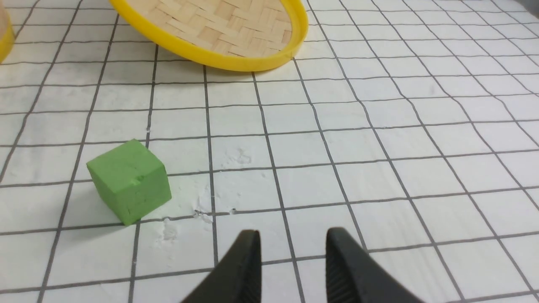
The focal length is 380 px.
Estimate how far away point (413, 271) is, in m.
0.239
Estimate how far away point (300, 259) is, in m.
0.238
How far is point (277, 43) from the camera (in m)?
0.416
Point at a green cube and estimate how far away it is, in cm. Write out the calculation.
Pixel: (128, 182)
Edges: (111, 149), (151, 211)
Apparent size = √((151 − 111)² + (211 − 149)²) = 74 px
Physical size ≈ 4.7 cm
Depth = focal length × physical size ÷ apparent size = 380 × 4.7 ÷ 74 = 24.1 cm
